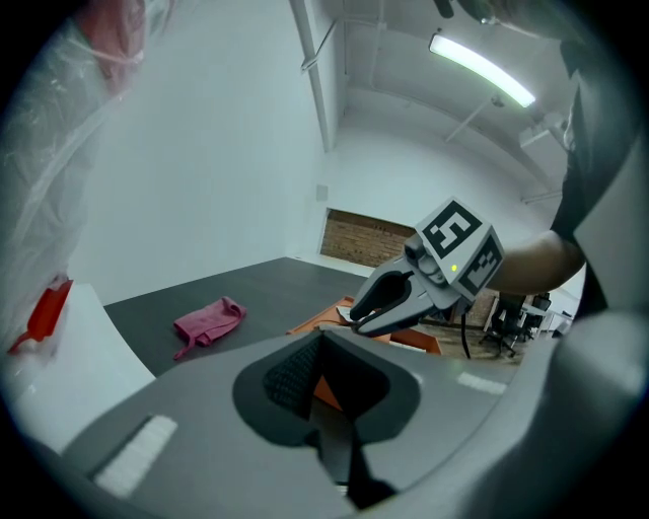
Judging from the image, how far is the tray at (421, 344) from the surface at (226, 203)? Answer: 73.8 centimetres
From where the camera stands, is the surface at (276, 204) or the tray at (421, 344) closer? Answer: the tray at (421, 344)
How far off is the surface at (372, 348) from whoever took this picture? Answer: 7.4 centimetres
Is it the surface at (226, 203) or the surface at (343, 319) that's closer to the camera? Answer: the surface at (343, 319)
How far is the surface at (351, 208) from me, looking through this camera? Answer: 182.8 centimetres
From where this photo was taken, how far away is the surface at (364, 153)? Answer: 171.4 centimetres
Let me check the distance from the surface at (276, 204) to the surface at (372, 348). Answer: 92.4 centimetres
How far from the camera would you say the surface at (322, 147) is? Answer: 144.9 centimetres
